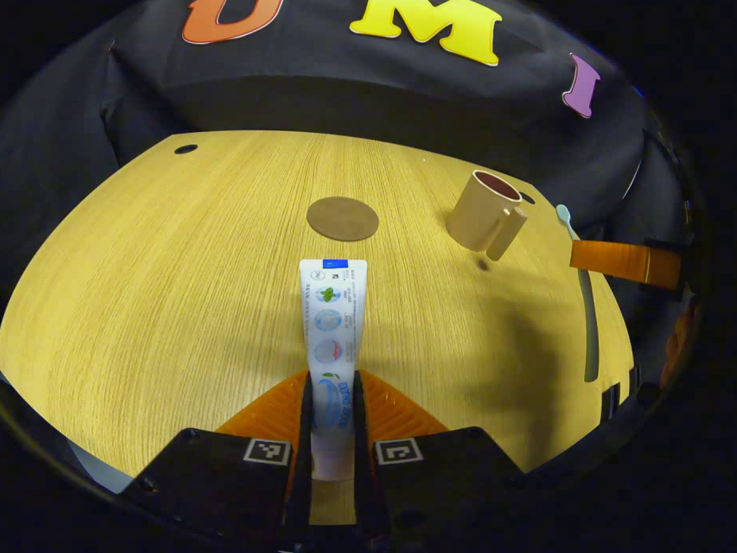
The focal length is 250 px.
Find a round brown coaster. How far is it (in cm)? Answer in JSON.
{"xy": [340, 216], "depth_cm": 31.6}
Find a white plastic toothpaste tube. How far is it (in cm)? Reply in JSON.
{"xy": [333, 279], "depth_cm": 13.1}
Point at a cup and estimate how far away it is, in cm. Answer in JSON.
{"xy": [485, 221], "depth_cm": 27.3}
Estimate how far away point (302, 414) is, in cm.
9.8
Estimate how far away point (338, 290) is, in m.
0.131
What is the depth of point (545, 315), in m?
0.253
